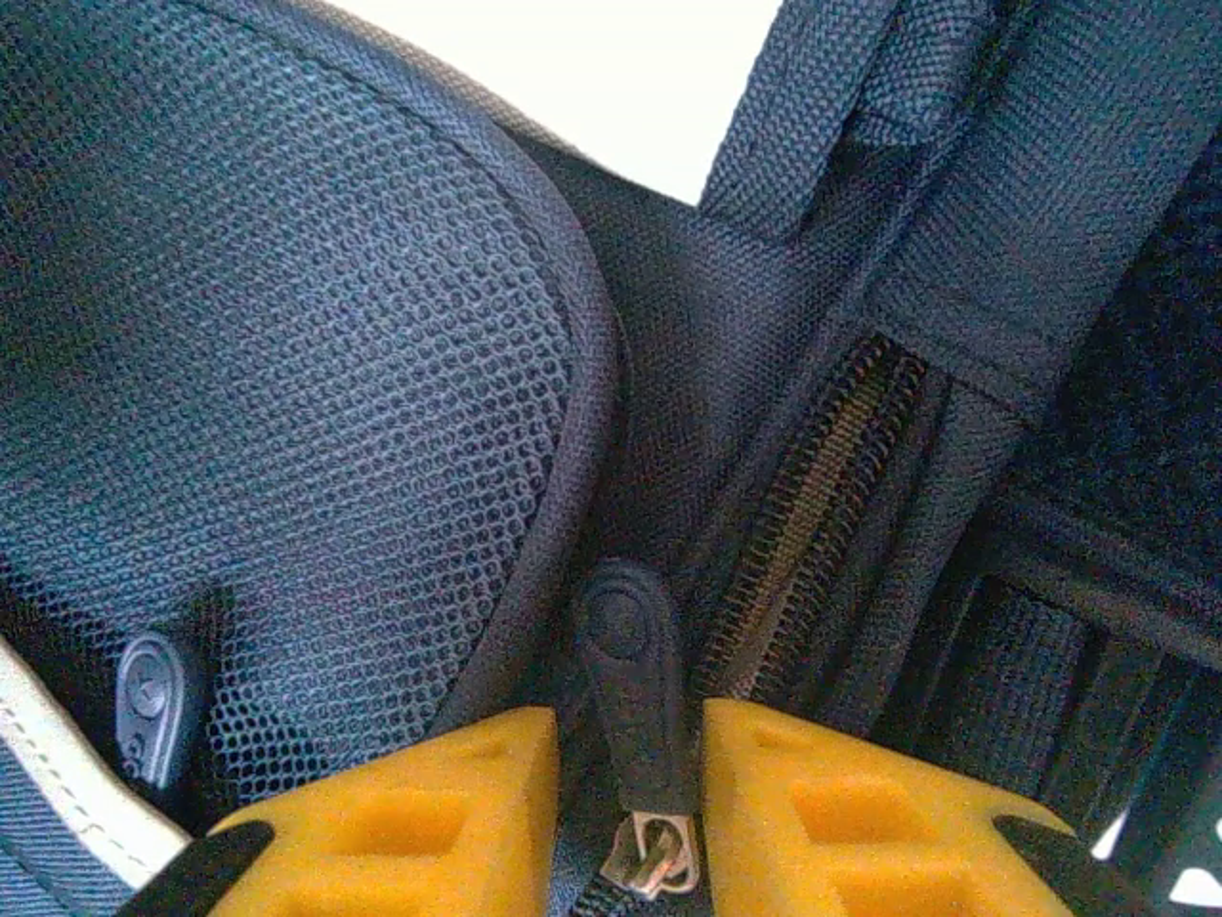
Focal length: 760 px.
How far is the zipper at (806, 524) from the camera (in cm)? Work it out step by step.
Actual size ≈ 1.2 cm
Opposite edges: (761, 505), (851, 543)
Size in the image = sqrt((851 - 761)^2 + (543 - 505)^2) = 98 px
Distance from the camera = focal length * actual size / size in the image = 760 * 1.2 / 98 = 9.3 cm
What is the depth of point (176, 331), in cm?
9.9
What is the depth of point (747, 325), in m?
0.09
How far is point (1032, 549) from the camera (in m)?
0.10
